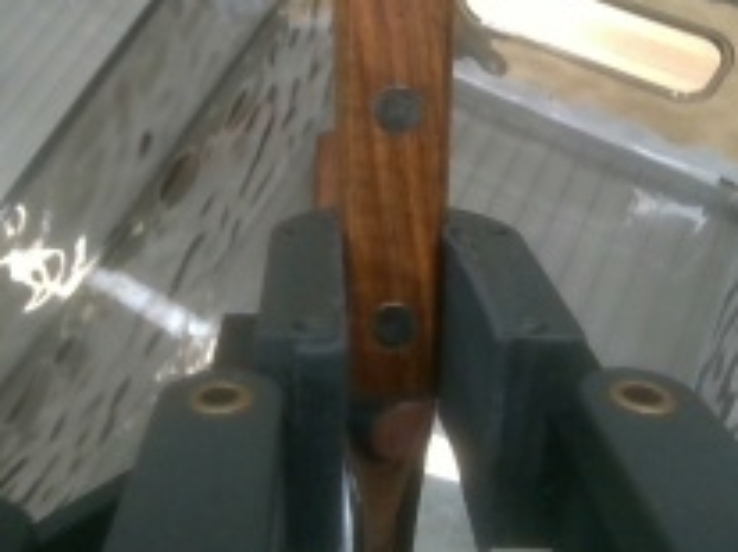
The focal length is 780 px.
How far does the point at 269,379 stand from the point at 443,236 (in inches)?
1.04

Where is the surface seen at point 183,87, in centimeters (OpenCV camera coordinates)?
(-5.9, -6.0, 24.0)

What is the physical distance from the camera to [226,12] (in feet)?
0.811

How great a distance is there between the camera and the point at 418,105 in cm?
7.7

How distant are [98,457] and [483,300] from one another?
177 millimetres

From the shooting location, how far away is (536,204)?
0.888 feet

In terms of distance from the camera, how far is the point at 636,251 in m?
0.266

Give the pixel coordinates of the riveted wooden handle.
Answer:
[390, 8]

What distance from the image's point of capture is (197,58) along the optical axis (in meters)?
0.242

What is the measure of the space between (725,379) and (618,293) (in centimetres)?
4.8

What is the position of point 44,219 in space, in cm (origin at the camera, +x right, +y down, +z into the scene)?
(-8.3, -1.5, 19.3)

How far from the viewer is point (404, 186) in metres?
0.080

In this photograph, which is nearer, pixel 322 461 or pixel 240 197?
pixel 322 461

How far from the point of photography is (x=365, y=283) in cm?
8.6

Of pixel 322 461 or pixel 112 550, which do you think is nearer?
pixel 112 550

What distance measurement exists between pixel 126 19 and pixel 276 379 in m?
0.261

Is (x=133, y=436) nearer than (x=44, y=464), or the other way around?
(x=44, y=464)

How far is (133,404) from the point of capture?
0.230 m
